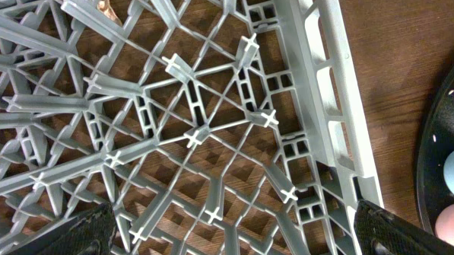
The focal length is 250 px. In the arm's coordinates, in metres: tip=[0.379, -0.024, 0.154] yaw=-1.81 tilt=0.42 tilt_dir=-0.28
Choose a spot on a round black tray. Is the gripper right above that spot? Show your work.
Round black tray: pixel (452, 124)
Spot straight below the gripper: (233, 155)
Offset right in the picture ≈ 0.234 m
Offset up in the picture ≈ 0.035 m
Picture right, in the arm's axes = (cos(yaw), sin(yaw)) = (cos(-1.81), sin(-1.81)) = (-0.237, -0.972)
Picture up, in the arm's axes = (-sin(yaw), cos(yaw)) = (0.972, -0.237)
Move = offset right × picture right + offset up × picture up = 0.234 × (-0.237, -0.972) + 0.035 × (0.972, -0.237) = (-0.021, -0.236) m
New position = tip + move = (0.379, -0.024) + (-0.021, -0.236) = (0.358, -0.260) m
Distance to move = √((-0.021)² + (-0.236)²) = 0.237 m
Lined up (within 0.02 m)? 0.237 ≥ 0.02, so no
